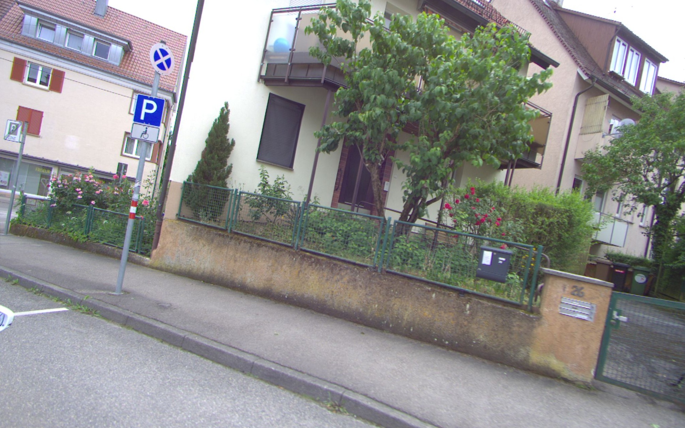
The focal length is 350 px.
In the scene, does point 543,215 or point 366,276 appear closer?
point 366,276

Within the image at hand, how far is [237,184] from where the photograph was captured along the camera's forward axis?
7.69 meters

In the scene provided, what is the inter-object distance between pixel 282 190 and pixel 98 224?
6.29 meters

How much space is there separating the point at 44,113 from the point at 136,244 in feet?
73.9

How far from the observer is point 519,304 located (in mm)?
4459

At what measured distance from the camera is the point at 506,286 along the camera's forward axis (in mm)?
5049

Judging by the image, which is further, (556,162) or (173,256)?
(556,162)

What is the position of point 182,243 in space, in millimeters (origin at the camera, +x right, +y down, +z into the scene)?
(-3153, 375, 6869)

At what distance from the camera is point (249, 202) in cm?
755

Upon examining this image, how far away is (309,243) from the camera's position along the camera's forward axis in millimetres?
6349

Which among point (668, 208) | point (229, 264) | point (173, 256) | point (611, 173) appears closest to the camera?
point (229, 264)

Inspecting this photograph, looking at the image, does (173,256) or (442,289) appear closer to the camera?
(442,289)

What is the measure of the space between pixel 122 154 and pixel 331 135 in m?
24.3

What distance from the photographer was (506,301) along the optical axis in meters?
4.52

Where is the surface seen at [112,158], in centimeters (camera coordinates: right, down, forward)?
(-1624, -439, 2470)

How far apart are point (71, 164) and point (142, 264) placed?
72.7 feet

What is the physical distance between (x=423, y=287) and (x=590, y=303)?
6.28 ft

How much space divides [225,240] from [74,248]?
486 cm

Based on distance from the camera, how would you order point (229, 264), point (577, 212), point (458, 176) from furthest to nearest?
point (458, 176) → point (577, 212) → point (229, 264)

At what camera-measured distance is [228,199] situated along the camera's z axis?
743 cm

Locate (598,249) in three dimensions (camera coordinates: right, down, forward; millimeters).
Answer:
(11825, 1139, 16334)

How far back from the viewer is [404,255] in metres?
5.76

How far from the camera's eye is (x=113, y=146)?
24654 millimetres
